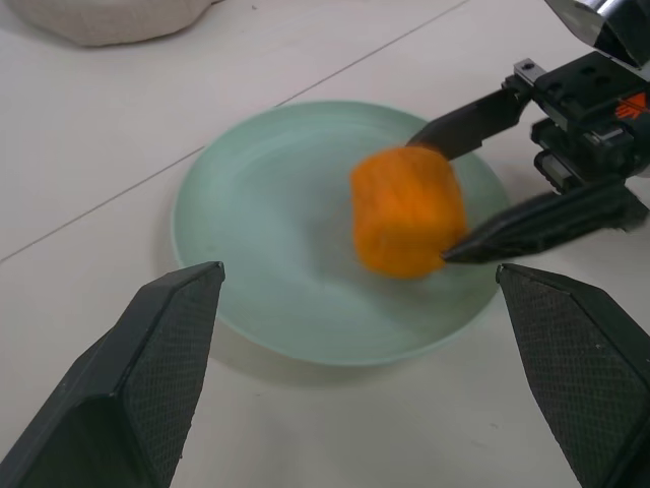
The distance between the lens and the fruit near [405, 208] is 17.8 centimeters.
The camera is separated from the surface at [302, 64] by 35.0 centimeters.
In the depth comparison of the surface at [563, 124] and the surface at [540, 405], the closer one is the surface at [540, 405].
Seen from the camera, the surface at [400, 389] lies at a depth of 17.8 centimeters.
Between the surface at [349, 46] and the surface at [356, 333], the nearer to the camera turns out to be the surface at [356, 333].
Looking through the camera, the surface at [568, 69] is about 18.2 centimeters away.
